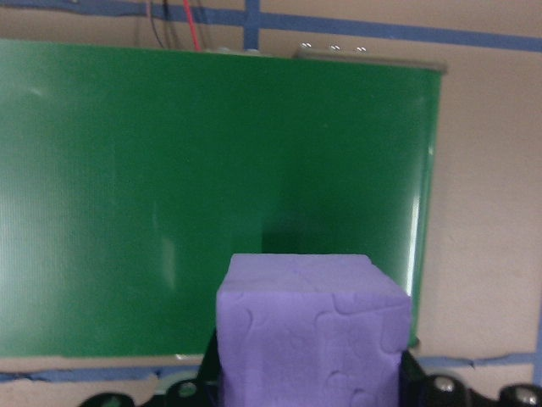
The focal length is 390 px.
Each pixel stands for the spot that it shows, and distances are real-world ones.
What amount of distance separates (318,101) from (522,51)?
0.189 m

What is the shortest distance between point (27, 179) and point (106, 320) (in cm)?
7.5

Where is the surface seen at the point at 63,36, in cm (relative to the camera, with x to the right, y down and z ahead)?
(-12.9, -10.1, 23.8)

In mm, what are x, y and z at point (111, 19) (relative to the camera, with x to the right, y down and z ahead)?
(-100, -113, 240)

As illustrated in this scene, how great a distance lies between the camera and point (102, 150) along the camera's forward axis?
0.179m

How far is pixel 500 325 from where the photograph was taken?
30.4 cm

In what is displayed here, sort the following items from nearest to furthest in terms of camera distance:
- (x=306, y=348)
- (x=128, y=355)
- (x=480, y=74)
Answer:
(x=306, y=348) → (x=128, y=355) → (x=480, y=74)

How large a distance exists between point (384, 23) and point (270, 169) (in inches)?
5.81

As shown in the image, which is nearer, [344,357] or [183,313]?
[344,357]

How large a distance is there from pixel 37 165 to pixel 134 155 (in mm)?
42

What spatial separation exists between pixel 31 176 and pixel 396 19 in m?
0.238

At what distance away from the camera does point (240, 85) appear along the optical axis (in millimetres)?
182

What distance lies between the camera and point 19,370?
0.855ft

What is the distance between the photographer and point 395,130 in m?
0.197

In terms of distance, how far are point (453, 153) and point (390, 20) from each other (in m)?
0.102

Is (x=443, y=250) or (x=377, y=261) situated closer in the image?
(x=377, y=261)

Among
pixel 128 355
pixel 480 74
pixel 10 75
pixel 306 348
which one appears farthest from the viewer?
pixel 480 74

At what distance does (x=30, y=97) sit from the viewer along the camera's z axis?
0.561 ft

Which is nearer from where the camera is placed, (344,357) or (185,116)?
(344,357)

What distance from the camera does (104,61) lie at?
17.3 cm

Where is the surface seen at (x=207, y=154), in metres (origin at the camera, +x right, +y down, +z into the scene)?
(-0.031, -0.023, 0.185)

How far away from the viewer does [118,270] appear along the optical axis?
18.6cm

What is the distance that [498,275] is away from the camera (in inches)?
11.74
